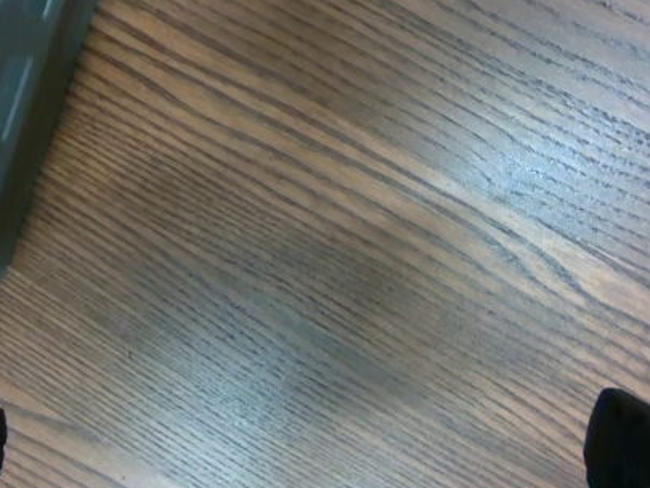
the surface at column 73, row 273 to the surface at column 203, row 424 dist (centimetres) = 8.0
the surface at column 8, row 15 to the surface at column 199, row 61 straight line (centimetres) = 6.8
depth excess of the surface at column 195, row 414 over the surface at column 382, row 109 (centimetres) = 2.8
camera-to-surface at column 73, row 273 distance (centimetres) = 20.1
depth of the surface at column 199, row 61 (centimetres) = 18.2
depth margin the surface at column 203, row 424 over the surface at column 8, row 15 (centimetres) = 8.5
